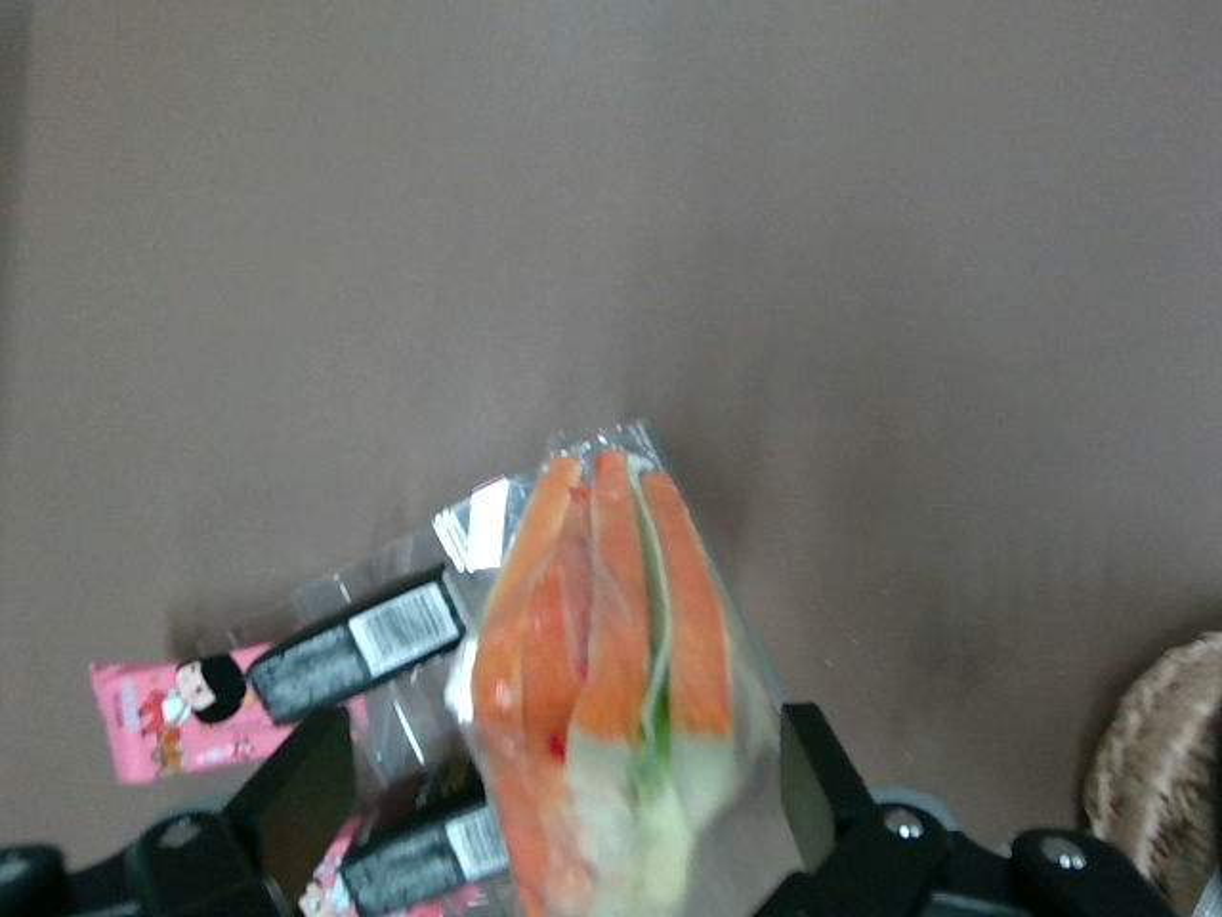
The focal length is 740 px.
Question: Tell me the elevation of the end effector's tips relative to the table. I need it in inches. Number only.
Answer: 9.2

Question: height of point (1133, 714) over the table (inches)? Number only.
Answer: 1.0

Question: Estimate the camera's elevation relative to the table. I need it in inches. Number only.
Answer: 15.3

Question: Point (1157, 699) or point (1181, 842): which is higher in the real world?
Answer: point (1181, 842)

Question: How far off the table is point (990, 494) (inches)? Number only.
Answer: 0.0

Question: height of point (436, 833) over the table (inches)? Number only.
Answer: 5.6

